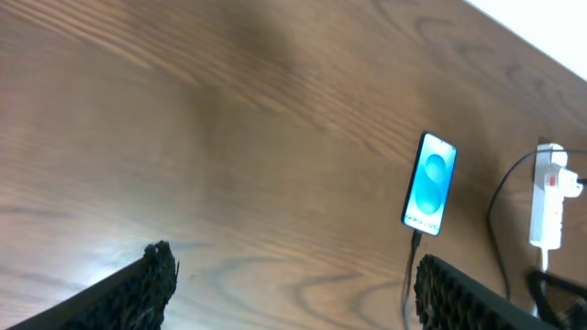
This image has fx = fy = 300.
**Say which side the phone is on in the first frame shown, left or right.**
Right

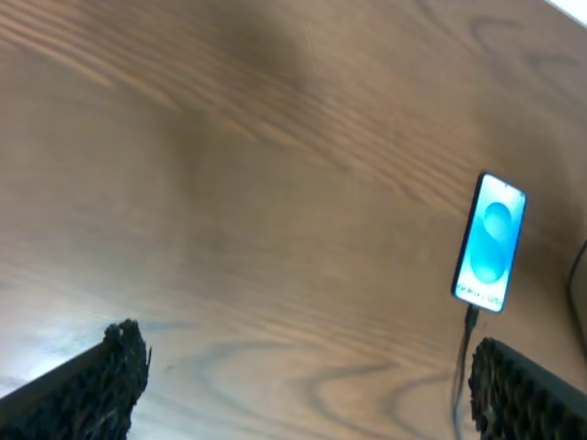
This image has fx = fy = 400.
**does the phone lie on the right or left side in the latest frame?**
Right

